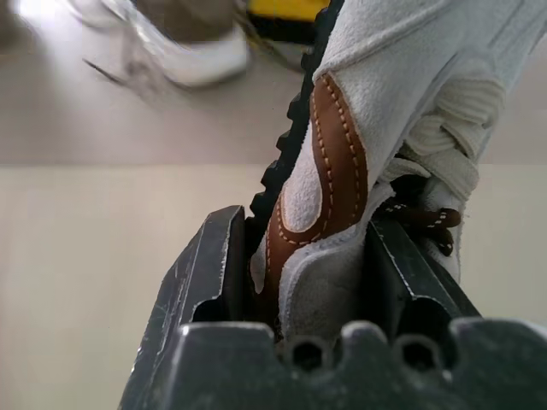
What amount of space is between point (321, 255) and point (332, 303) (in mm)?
13

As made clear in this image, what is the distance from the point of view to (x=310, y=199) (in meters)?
0.065

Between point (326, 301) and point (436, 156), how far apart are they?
0.143ft

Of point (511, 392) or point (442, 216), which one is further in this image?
point (442, 216)

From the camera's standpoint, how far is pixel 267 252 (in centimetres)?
7.2

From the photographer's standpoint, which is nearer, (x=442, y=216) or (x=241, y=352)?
(x=241, y=352)

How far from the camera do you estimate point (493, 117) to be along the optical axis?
0.261ft

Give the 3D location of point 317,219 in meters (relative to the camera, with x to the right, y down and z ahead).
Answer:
(0.009, 0.003, 0.065)

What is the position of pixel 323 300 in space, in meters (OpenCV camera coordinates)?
(0.011, 0.020, 0.070)

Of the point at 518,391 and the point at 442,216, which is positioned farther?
the point at 442,216

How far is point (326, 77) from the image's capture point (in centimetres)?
6.3

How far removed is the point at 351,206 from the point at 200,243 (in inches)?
1.26

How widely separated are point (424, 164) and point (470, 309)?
0.034m

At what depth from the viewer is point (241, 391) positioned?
0.167ft

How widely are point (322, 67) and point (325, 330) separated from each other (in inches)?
2.10

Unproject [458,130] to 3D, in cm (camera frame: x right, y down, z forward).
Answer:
(4.4, -1.7, 7.8)

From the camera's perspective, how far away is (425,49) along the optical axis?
61mm

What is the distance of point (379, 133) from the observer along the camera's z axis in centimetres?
6.2

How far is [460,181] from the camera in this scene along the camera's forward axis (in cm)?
8.3

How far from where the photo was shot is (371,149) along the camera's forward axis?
0.062m
